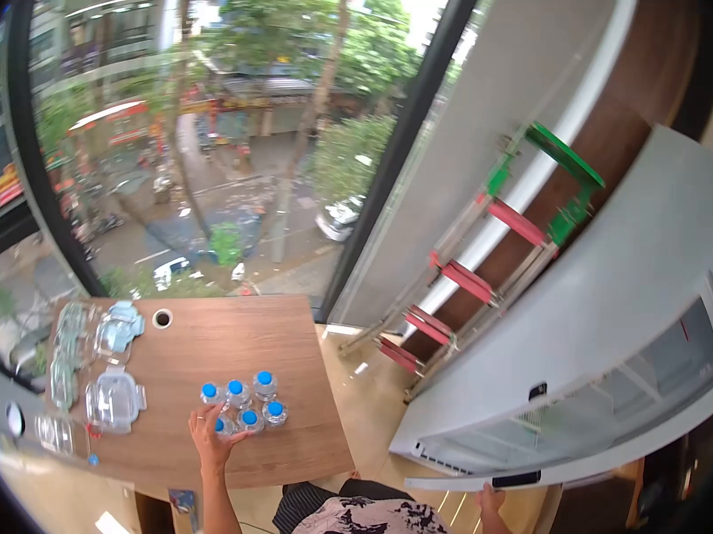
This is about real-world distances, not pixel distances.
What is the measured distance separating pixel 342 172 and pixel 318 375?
6.470 metres

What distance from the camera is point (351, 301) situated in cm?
133.0

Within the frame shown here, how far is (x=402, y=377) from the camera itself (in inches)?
59.90

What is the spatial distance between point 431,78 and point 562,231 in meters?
0.610

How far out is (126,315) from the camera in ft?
1.972

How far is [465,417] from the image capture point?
94.7 cm

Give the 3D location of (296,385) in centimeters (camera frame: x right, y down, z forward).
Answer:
(-16.2, 32.5, 68.4)

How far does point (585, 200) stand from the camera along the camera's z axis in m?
0.591

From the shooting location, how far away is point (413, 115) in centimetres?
70.3

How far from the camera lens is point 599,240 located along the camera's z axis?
618 millimetres

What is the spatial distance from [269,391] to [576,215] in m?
0.976

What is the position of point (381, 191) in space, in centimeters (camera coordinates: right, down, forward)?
(8.8, -26.2, 92.8)

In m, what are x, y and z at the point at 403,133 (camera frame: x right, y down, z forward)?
(0.145, -0.402, 0.754)

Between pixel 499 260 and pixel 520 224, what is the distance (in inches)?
12.36

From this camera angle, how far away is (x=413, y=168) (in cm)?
80.8

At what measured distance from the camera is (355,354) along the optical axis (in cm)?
154.5
